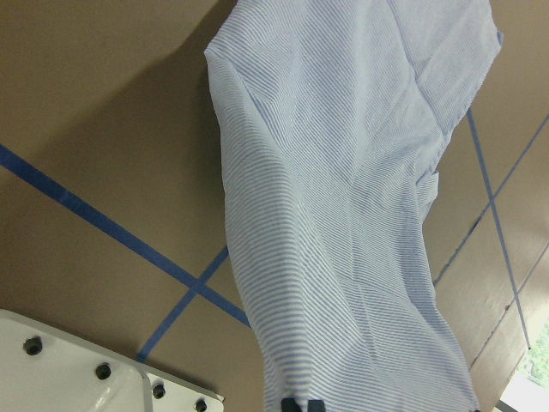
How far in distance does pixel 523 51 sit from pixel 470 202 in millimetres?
235

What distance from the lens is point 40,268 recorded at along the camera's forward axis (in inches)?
10.41

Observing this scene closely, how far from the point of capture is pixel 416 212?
471 millimetres

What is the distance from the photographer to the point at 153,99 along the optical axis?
278mm

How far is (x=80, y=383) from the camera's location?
29.4 cm

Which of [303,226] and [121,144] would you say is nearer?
[303,226]

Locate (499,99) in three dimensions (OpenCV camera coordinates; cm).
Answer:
(32.9, -16.0, 58.3)

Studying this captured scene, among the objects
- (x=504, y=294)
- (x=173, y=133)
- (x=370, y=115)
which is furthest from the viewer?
(x=504, y=294)

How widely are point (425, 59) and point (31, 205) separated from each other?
0.401 meters

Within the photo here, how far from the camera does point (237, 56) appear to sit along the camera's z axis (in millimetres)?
277

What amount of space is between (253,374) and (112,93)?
0.320 m

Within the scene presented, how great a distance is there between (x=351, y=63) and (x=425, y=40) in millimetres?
133

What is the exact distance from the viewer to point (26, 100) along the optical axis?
0.768 ft

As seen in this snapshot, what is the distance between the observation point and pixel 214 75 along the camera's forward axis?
0.269 m

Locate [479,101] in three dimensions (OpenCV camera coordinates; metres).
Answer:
(0.284, -0.148, 0.552)

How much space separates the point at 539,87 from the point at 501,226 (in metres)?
0.253

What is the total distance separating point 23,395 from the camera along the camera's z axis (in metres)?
0.269

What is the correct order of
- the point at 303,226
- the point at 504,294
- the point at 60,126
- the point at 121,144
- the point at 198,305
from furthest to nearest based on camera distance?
the point at 504,294
the point at 198,305
the point at 121,144
the point at 60,126
the point at 303,226

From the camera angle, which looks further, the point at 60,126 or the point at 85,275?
the point at 85,275

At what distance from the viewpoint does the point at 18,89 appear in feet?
0.755

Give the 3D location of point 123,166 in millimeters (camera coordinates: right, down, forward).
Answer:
(-106, -29, 280)

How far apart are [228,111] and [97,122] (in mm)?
88

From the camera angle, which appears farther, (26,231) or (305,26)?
(305,26)
